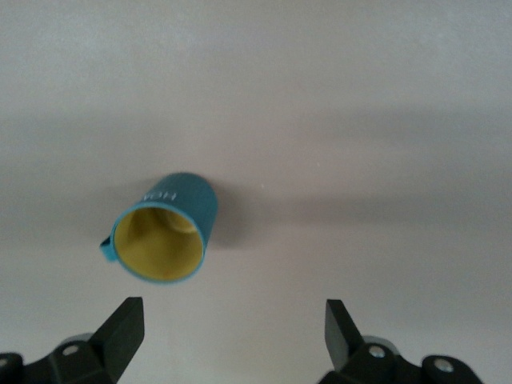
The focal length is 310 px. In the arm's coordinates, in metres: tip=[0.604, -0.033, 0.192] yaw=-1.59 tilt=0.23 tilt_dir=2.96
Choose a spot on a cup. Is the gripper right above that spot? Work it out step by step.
Cup: at (158, 238)
Going straight down, the gripper lands at: (253, 187)
Gap right in the image ≈ -0.105 m
Gap up in the image ≈ -0.051 m
Image right, in the arm's axes = (cos(yaw), sin(yaw)) = (cos(-1.59), sin(-1.59)) = (-0.019, -1.000)
Image up, in the arm's axes = (-sin(yaw), cos(yaw)) = (1.000, -0.019)
Move = gap right × image right + gap up × image up = -0.105 × (-0.019, -1.000) + (-0.051) × (1.000, -0.019) = (-0.049, 0.106) m
New position = tip + move = (0.604, -0.033) + (-0.049, 0.106) = (0.555, 0.073) m
Length of the move = √((-0.049)² + 0.106²) = 0.117 m
Lined up (within 0.02 m)? 0.117 ≥ 0.02, so no
